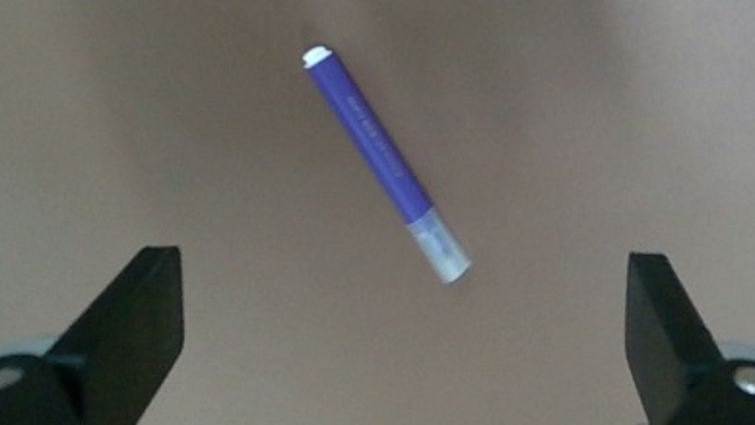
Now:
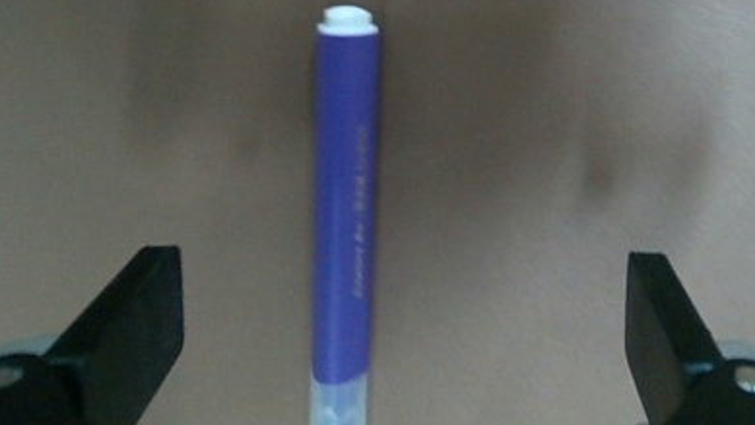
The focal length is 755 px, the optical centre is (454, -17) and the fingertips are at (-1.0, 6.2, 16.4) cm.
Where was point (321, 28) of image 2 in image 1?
[305, 66]
